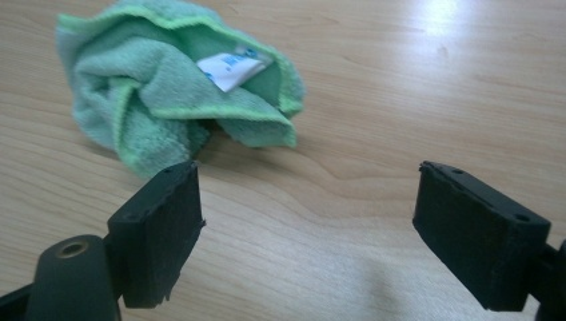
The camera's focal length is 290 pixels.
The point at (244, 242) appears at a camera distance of 14.2 cm.
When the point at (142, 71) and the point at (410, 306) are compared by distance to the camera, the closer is the point at (410, 306).
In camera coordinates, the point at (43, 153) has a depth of 19.0 cm.
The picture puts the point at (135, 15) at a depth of 14.3 cm.
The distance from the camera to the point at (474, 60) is 20.8 cm.
